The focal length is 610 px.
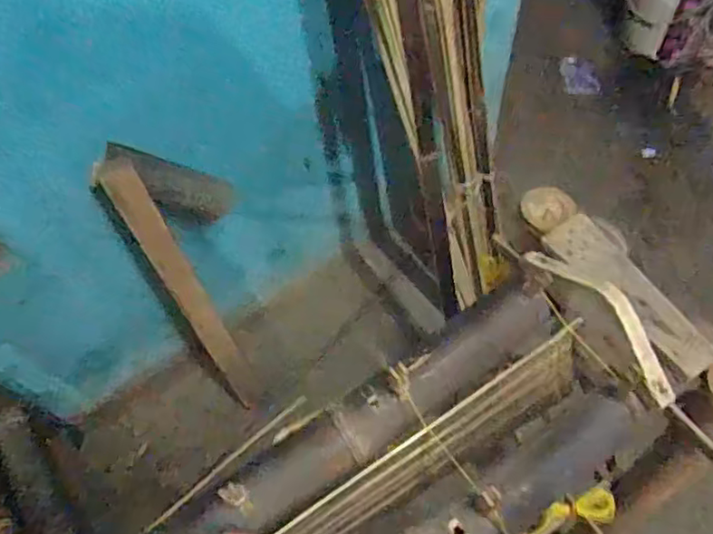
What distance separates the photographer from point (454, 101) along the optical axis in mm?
1028

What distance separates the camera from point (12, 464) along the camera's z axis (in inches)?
46.84

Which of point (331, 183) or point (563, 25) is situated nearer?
point (331, 183)

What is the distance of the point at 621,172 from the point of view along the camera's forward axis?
196.4cm

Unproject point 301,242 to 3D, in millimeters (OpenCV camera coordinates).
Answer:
(-140, -62, 1548)

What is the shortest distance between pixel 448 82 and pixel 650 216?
46.64 inches

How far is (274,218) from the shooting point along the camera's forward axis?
4.820 feet

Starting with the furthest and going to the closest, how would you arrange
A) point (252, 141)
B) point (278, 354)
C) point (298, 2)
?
point (278, 354) → point (252, 141) → point (298, 2)

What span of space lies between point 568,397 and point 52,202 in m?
0.931

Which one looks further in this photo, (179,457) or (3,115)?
(179,457)

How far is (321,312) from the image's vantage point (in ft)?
5.354

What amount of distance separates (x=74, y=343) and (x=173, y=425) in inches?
12.94

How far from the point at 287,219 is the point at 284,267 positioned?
136mm

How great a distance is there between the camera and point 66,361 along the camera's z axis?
1.306 m

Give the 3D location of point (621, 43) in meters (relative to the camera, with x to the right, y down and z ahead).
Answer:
(0.870, -0.736, 1.981)

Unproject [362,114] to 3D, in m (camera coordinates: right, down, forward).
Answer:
(0.014, -0.329, 1.317)

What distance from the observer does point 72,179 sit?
3.626 feet

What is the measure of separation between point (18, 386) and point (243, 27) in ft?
2.706

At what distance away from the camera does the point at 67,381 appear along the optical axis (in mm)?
1320

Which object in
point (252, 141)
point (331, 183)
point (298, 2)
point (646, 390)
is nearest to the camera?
point (646, 390)

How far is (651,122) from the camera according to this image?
1.928 m

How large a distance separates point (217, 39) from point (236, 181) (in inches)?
14.47
